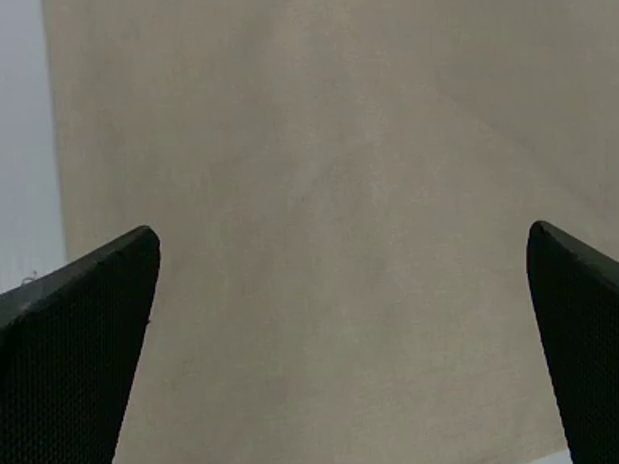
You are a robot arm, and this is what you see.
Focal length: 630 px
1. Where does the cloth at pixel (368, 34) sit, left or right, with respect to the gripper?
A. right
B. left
A
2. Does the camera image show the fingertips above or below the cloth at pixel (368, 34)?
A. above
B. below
B
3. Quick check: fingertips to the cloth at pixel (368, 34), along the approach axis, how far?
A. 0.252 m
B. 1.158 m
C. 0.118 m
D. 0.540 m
A
